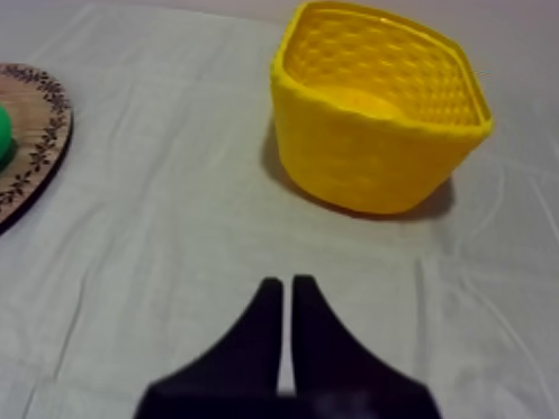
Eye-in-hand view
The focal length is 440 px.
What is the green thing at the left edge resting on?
A round, patterned wooden board or plate

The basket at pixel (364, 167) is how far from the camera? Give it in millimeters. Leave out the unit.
318

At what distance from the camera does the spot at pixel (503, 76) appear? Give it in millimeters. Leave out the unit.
615

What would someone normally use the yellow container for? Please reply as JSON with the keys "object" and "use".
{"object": "basket", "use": "holding or storing small items"}

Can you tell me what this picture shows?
A yellow basket stands on a pale, wrinkled cloth, with part of a round patterned wooden piece holding something green at the left and dark gripper fingers at the bottom.

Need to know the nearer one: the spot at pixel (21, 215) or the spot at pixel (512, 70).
spot at pixel (21, 215)

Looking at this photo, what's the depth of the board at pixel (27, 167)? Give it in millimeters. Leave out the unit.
334

